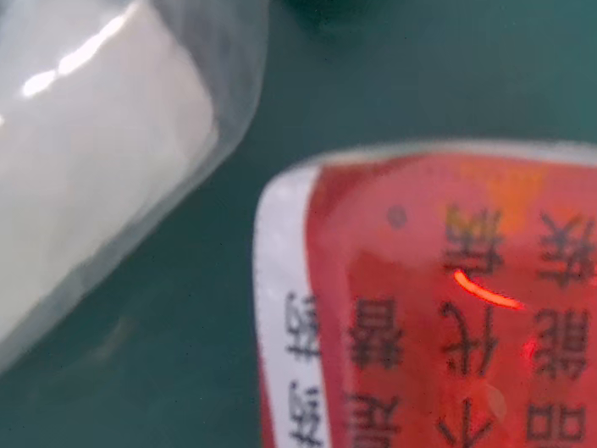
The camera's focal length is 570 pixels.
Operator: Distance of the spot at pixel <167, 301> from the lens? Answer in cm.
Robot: 13.6 centimetres.
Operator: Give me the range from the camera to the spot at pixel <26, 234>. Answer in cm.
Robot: Approximately 10.3 centimetres.
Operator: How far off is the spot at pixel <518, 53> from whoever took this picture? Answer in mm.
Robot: Roughly 124 millimetres.
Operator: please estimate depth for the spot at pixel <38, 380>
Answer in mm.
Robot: I'd say 140 millimetres.
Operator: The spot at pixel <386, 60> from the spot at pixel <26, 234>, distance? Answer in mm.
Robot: I'd say 74 millimetres.
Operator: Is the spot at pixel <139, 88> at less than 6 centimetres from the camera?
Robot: nope
